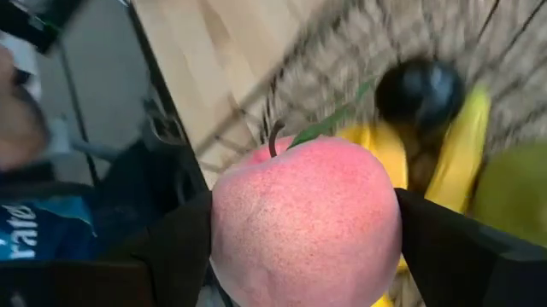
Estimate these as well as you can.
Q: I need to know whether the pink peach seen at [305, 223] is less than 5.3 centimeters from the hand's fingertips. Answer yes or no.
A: yes
